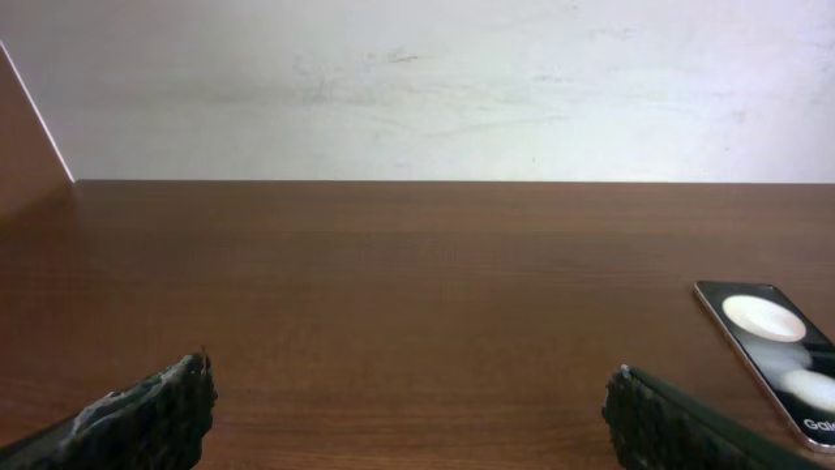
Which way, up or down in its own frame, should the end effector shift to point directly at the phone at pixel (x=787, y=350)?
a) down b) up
a) down
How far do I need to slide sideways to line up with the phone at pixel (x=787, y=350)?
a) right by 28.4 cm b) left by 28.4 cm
a) right by 28.4 cm
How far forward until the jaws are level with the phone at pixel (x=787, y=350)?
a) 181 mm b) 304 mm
a) 181 mm
